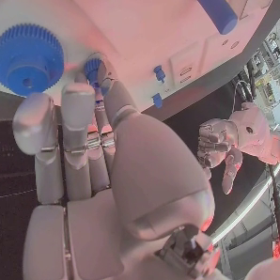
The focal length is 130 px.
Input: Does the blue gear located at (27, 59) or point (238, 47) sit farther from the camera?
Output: Between the blue gear located at (27, 59) and point (238, 47), the more distant from the lens is point (238, 47).
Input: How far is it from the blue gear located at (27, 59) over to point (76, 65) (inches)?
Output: The segment joining the blue gear located at (27, 59) and point (76, 65) has a length of 2.2 inches.
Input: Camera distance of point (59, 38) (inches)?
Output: The range from the camera to point (59, 38) is 2.8 inches.
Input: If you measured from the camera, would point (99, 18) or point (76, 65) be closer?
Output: Measured from the camera, the closer of point (99, 18) and point (76, 65) is point (99, 18).
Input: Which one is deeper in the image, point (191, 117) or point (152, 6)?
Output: As for point (152, 6) and point (191, 117), the farther away is point (191, 117).
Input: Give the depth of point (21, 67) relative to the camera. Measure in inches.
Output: In camera coordinates, point (21, 67) has a depth of 2.1 inches.
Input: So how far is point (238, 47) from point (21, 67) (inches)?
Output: The distance separating point (238, 47) and point (21, 67) is roughly 14.4 inches.
